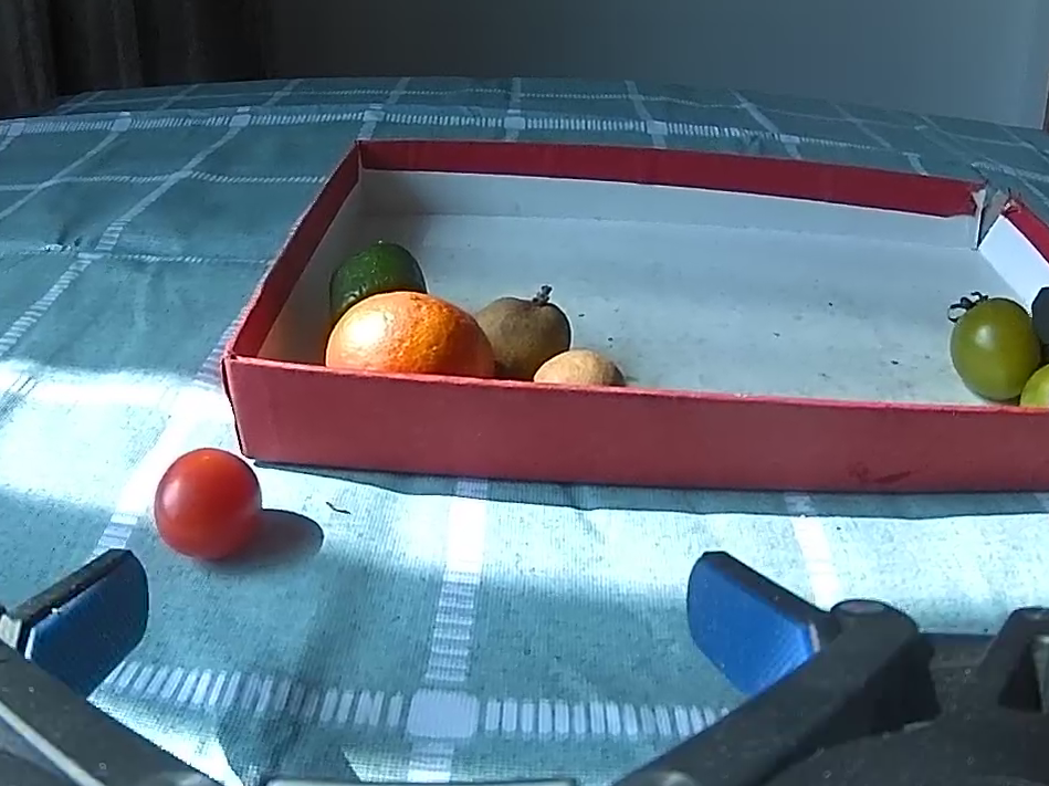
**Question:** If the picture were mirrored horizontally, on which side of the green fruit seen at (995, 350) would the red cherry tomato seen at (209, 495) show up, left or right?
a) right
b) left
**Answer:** a

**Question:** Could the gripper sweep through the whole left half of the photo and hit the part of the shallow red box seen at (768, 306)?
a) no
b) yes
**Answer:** a

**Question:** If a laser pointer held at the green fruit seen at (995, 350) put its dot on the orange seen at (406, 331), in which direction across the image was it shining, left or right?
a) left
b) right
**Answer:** a

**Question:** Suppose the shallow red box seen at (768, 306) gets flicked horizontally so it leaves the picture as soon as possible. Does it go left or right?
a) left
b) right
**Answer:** b

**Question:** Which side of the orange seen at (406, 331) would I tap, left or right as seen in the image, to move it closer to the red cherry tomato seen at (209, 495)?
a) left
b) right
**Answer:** b

